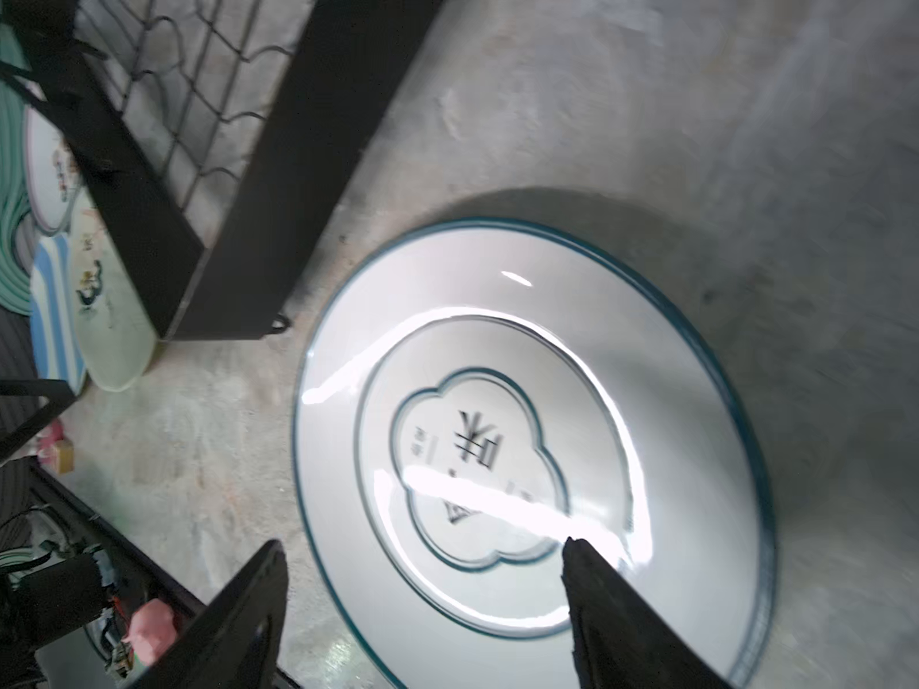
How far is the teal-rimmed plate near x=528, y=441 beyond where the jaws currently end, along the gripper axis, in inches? Around 2.6 in to go.
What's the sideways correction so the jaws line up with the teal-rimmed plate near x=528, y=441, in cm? For the teal-rimmed plate near x=528, y=441: 4.7 cm right.
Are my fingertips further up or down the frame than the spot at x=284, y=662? In the frame, the fingertips appear further up.
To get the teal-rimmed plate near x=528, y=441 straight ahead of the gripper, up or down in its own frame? Shift down.
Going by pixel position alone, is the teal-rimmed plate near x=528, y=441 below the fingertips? No.
